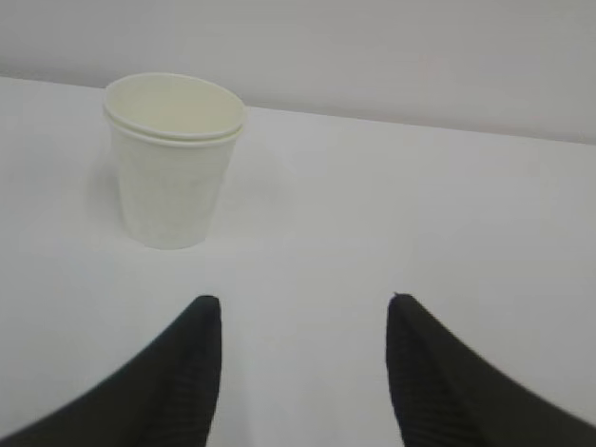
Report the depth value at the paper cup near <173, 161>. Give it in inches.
9.3 inches

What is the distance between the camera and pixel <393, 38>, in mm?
463 millimeters

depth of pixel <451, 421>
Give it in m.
0.077 meters

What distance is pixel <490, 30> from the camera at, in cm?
47.5 centimeters

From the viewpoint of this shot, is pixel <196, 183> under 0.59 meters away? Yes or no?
yes

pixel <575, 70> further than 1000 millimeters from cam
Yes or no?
no

